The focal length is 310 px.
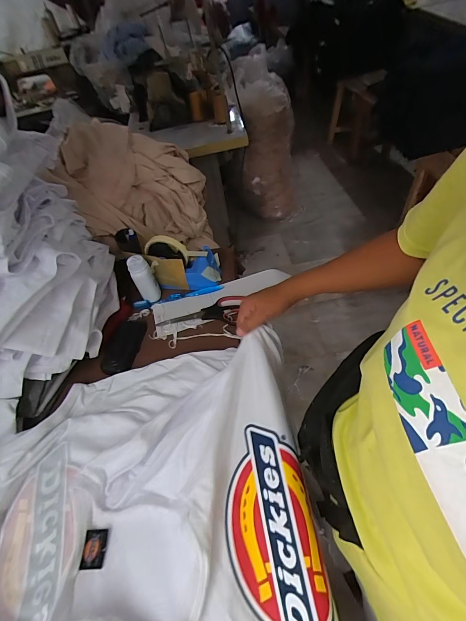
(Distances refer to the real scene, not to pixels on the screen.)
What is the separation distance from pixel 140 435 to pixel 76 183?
494 millimetres

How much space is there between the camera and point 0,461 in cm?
43.0

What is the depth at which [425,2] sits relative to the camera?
1695 mm

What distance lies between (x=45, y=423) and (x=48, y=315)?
165 mm

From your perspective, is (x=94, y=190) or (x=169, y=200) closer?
(x=94, y=190)

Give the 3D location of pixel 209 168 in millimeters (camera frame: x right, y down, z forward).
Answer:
(-116, -711, 1569)

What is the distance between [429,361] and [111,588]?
1.407 ft

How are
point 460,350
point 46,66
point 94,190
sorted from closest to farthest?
point 460,350
point 94,190
point 46,66

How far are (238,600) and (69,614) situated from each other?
0.187 m

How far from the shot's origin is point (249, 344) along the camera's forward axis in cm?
49.0

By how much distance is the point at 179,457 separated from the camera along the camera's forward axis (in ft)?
1.416

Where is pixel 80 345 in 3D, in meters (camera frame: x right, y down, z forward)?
(-0.237, 0.054, 0.486)

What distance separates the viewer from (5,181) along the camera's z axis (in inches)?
14.28

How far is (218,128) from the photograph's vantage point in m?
1.243

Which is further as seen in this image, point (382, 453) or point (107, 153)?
point (107, 153)

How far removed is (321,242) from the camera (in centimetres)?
178.6

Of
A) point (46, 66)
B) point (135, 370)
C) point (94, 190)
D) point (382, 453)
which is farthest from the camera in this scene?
point (46, 66)

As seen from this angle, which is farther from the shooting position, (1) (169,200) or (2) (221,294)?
(1) (169,200)

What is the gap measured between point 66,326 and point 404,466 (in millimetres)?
458

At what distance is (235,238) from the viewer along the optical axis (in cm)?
179.3

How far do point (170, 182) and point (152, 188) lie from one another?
1.77 inches

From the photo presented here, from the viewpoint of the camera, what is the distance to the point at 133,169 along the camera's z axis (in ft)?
2.156

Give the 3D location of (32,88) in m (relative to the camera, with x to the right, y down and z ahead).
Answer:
(-1.100, -1.219, 1.717)
